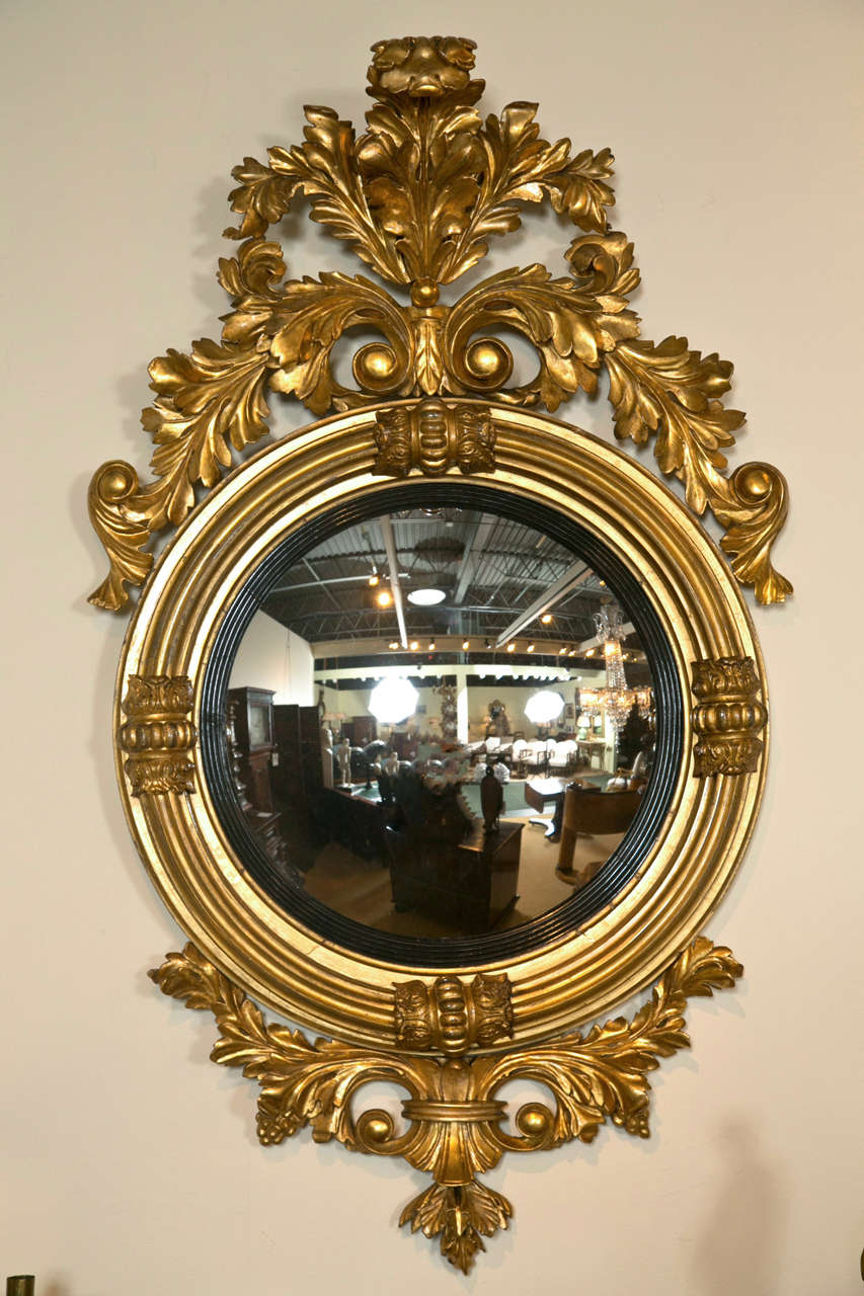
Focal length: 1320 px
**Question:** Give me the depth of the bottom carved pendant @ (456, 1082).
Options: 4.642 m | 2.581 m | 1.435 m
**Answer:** 1.435 m

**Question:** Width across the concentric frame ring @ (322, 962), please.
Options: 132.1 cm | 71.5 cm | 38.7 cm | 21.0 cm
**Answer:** 71.5 cm

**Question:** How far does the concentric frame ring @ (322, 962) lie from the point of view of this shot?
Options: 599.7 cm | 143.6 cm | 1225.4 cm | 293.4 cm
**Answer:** 143.6 cm

